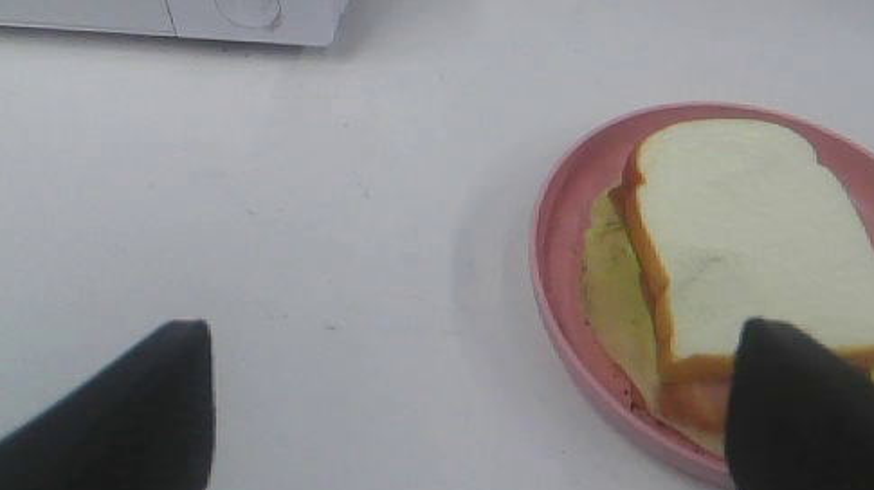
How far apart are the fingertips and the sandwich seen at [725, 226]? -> I estimate 0.304 metres.
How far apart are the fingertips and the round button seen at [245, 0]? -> I estimate 0.424 metres.
